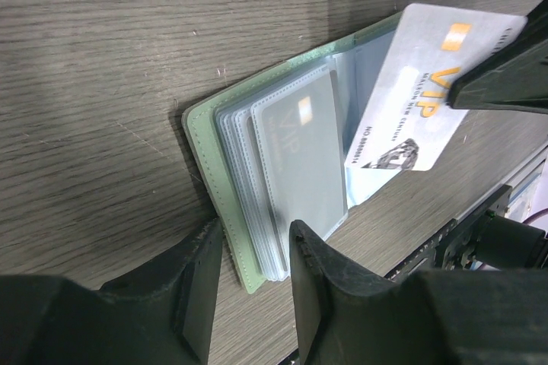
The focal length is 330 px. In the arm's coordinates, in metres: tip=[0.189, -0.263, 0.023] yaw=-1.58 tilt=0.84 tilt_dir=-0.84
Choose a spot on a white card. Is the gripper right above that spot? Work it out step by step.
White card: pixel (447, 37)
Going straight down, the gripper lands at: (253, 223)
Offset right in the image: about 0.071 m
Offset up in the image: about 0.080 m
Image right, in the arm's axes = (cos(yaw), sin(yaw)) = (cos(-1.58), sin(-1.58)) = (-0.009, -1.000)
Image up, in the arm's axes = (-sin(yaw), cos(yaw)) = (1.000, -0.009)
Move = offset right * image right + offset up * image up = 0.071 * (-0.009, -1.000) + 0.080 * (1.000, -0.009) = (0.079, -0.072) m
Target = tip + move = (0.189, -0.263) + (0.079, -0.072) = (0.268, -0.335) m
Distance to move = sqrt(0.079^2 + (-0.072)^2) = 0.107 m
Lined up (within 0.02 m)? 0.107 >= 0.02, so no
